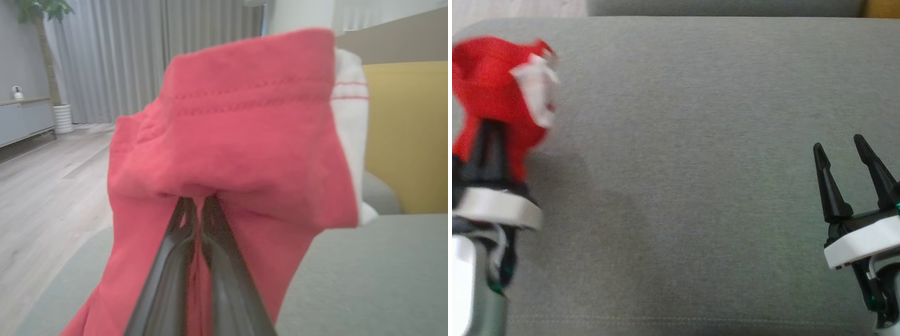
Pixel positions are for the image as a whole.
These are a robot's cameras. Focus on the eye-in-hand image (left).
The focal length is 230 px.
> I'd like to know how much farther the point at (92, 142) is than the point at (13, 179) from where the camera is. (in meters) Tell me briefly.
By about 0.98 metres.
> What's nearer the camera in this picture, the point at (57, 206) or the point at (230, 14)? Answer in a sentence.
I'd say the point at (57, 206).
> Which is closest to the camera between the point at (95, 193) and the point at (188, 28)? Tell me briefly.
Closer: the point at (95, 193)
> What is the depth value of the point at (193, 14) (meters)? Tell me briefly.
Roughly 3.25 metres.
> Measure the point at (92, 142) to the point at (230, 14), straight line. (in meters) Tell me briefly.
~2.63 metres
